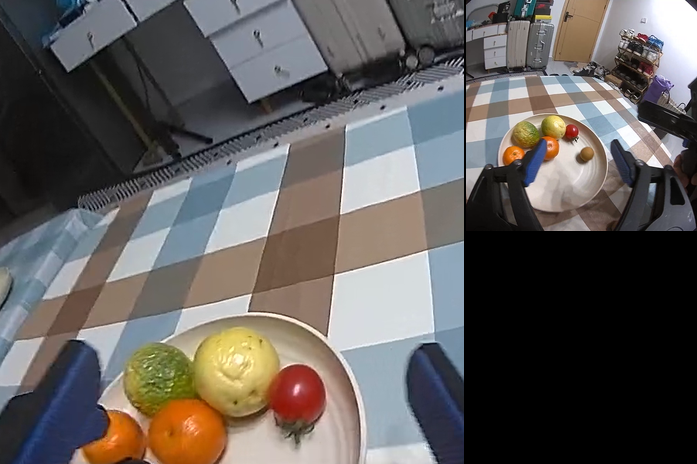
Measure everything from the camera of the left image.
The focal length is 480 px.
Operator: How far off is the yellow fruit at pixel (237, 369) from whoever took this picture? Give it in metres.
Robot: 0.247 metres
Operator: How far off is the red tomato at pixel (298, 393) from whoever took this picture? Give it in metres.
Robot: 0.234 metres
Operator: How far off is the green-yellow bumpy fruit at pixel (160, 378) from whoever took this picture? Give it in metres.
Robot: 0.275 metres
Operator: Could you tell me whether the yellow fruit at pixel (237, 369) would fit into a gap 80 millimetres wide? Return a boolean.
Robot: true
